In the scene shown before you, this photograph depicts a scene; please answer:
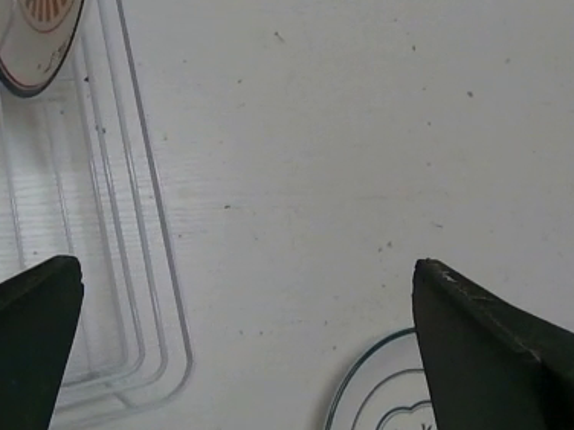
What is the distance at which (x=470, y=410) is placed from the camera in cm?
10.9

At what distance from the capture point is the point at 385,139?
530 mm

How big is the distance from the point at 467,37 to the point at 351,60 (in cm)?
14.9

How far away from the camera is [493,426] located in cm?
9.8

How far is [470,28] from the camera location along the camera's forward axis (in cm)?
61.0

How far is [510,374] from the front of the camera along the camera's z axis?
0.090 metres

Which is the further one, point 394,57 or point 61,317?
point 394,57

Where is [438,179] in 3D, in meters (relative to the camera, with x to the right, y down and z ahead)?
(0.137, -0.033, 0.546)

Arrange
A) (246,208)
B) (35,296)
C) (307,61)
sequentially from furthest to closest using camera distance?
(307,61)
(246,208)
(35,296)

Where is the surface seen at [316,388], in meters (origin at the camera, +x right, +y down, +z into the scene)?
(0.022, 0.129, 0.450)

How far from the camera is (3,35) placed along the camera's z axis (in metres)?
0.377

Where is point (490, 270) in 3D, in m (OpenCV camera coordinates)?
(0.184, 0.050, 0.549)

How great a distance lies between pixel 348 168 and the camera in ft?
1.662

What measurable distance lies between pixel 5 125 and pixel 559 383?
39.7 centimetres

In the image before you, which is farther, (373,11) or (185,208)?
(373,11)

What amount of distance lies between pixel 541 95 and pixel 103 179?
462 mm

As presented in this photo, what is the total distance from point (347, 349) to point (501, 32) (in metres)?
0.379

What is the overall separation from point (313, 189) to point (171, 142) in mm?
121

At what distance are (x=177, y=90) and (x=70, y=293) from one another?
0.333 metres

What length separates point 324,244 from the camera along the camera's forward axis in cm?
48.0

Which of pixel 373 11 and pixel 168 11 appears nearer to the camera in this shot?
pixel 168 11

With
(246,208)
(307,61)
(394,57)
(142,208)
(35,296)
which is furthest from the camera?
(394,57)

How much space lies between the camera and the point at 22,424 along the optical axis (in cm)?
11.5
